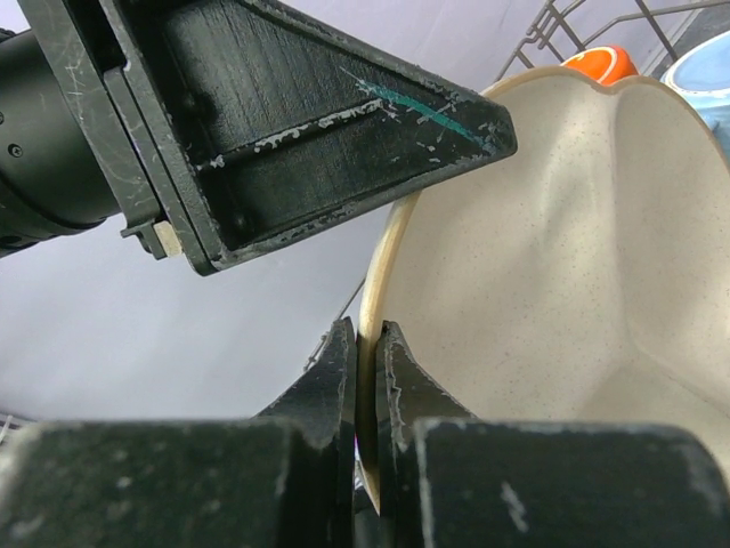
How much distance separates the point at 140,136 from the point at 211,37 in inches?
1.16

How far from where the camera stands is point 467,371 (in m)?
0.157

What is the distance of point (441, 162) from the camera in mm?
130

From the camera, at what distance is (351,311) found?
2.121 feet

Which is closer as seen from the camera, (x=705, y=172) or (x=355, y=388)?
(x=355, y=388)

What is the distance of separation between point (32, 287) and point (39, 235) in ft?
1.438

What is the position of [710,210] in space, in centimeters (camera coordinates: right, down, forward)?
(15.1, -2.8, 21.1)

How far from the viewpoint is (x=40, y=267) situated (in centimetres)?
51.4

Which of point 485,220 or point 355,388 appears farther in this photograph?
point 485,220

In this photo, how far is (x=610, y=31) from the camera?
575 millimetres

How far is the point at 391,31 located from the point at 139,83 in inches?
18.11

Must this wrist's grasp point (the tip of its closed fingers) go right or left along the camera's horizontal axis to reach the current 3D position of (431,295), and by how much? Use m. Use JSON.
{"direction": "right", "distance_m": 0.019}

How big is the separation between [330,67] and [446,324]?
0.081 m

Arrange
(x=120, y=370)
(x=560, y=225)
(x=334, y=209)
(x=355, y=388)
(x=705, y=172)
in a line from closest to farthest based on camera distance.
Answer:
(x=355, y=388) < (x=334, y=209) < (x=560, y=225) < (x=705, y=172) < (x=120, y=370)

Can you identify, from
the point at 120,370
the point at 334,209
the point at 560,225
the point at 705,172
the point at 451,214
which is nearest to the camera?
the point at 334,209

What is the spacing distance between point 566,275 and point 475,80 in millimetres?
446

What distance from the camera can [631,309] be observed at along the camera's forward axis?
19.4 centimetres

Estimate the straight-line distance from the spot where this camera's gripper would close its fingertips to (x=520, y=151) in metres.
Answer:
0.079

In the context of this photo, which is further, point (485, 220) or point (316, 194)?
point (485, 220)

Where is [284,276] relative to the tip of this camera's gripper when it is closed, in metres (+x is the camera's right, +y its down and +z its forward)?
(-0.098, -0.014, 0.448)

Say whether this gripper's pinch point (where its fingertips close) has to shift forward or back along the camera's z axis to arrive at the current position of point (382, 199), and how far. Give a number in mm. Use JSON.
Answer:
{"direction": "back", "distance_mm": 20}

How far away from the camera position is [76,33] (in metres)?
0.116

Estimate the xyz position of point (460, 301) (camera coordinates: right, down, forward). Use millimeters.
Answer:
(30, 9, 156)

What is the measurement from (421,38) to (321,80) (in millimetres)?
456

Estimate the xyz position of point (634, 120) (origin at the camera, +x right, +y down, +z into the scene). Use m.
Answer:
(0.104, -0.059, 0.187)

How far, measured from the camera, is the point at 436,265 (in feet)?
0.492

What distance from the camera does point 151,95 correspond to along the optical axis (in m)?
0.112
